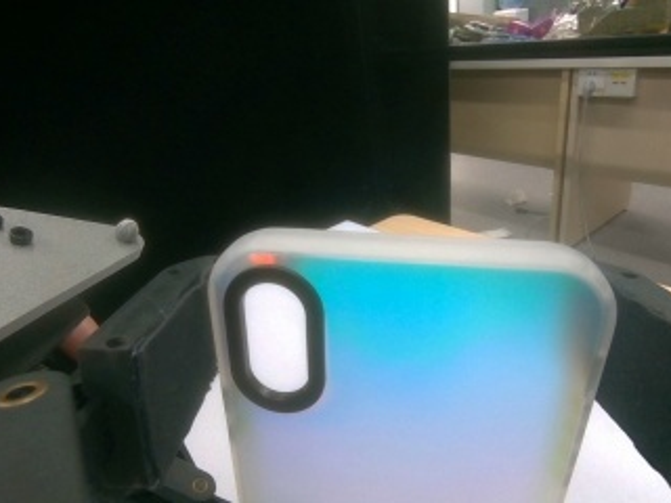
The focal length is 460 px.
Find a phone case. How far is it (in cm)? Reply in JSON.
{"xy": [416, 401], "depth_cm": 8.2}
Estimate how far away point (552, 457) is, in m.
0.085
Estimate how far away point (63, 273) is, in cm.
10.4
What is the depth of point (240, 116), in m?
1.231
